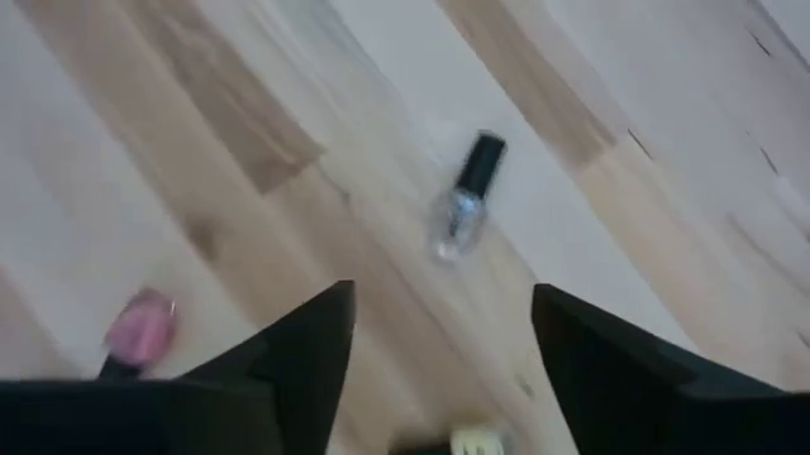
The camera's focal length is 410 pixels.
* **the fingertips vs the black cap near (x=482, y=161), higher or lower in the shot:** lower
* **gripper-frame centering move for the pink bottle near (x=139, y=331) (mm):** left: 140 and down: 60
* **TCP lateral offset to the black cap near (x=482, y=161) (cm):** right: 2.7
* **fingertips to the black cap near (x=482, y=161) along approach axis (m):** 0.104
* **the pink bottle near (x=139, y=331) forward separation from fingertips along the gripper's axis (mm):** 71
